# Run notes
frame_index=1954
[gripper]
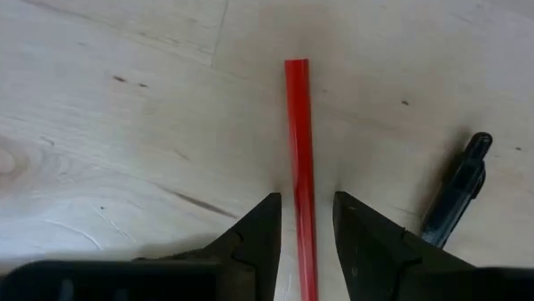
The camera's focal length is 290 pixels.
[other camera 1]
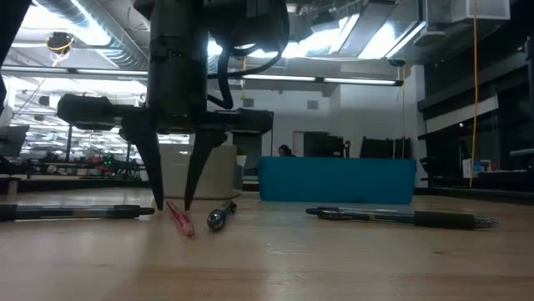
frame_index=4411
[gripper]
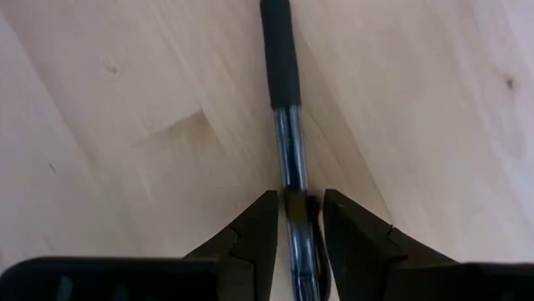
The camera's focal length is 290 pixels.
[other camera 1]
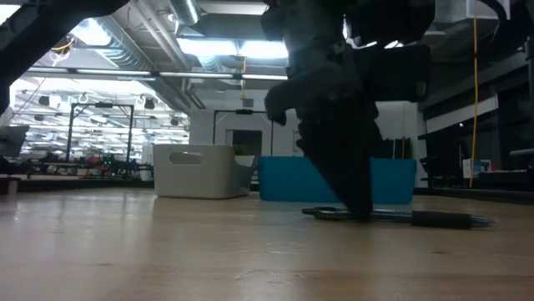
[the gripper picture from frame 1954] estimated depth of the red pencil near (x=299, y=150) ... 4.0 inches
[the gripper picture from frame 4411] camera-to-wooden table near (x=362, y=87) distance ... 4.1 inches
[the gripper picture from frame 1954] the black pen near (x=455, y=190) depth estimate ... 3.9 inches
